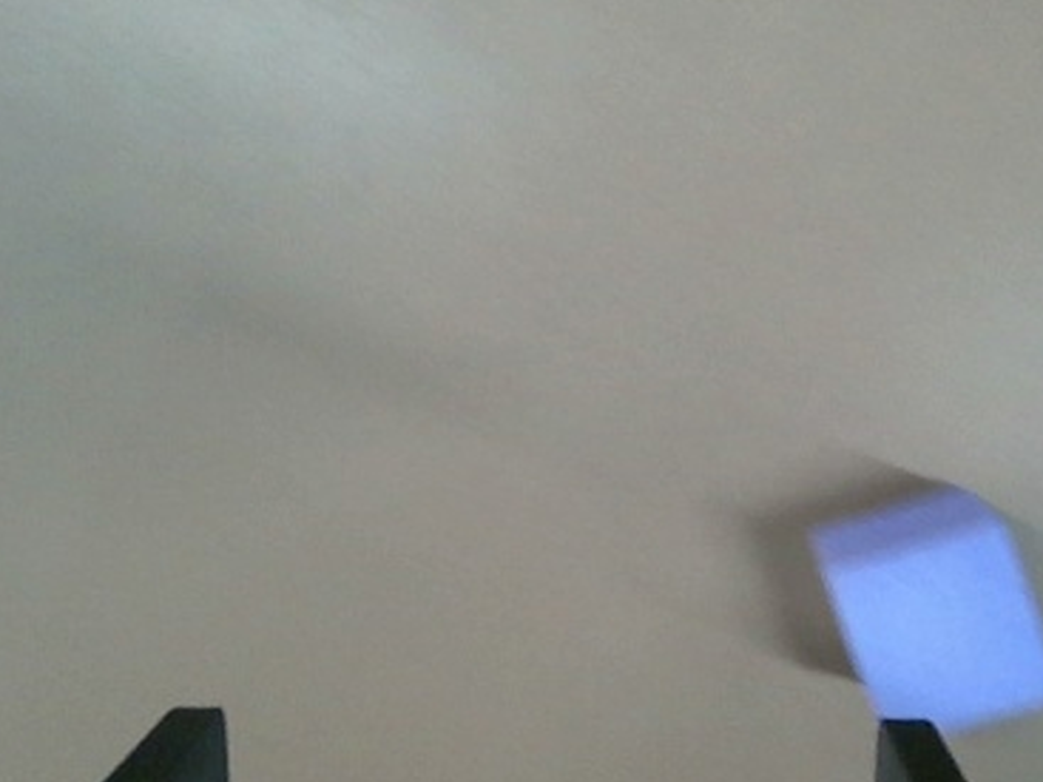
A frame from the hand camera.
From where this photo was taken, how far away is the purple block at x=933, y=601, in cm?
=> It's roughly 35.5 cm from the lens.
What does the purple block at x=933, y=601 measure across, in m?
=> Just about 0.060 m.
